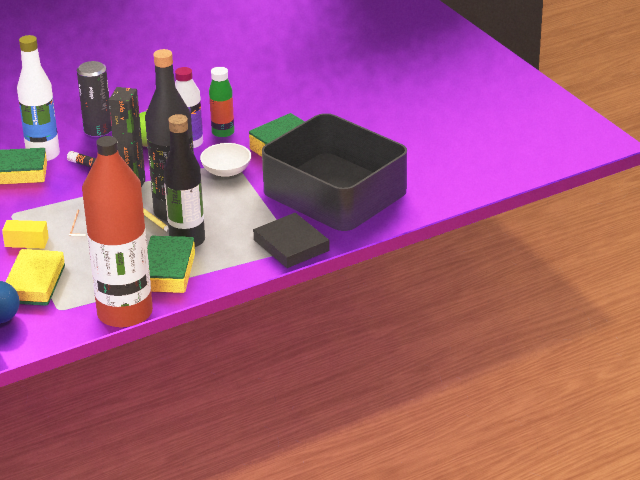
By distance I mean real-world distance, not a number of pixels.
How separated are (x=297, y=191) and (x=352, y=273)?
95.6 cm

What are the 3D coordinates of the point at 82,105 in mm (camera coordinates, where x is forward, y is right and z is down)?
(3015, -431, -244)

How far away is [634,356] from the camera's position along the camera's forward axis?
3485mm

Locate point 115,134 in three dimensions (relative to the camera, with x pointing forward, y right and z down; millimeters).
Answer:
(2826, -348, -180)

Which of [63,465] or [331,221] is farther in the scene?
[63,465]

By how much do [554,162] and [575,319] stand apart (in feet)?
2.391

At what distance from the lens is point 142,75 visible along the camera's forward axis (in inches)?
127.34

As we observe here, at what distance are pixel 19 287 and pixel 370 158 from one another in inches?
26.44

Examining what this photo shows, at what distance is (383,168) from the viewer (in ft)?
9.142

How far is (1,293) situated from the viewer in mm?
2554

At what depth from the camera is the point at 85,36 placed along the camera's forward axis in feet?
11.063

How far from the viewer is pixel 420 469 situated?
3.213 m

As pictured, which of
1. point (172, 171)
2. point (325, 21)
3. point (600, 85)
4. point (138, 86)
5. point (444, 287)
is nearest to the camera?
point (172, 171)

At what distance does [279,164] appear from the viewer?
2.811 metres

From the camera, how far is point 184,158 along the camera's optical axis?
2662 millimetres

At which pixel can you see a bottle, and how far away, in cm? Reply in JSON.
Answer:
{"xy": [117, 238], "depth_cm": 248.2}

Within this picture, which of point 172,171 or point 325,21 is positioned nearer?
point 172,171

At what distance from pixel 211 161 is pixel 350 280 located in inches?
33.30

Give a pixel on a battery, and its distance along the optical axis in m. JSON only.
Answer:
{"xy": [80, 159], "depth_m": 2.958}
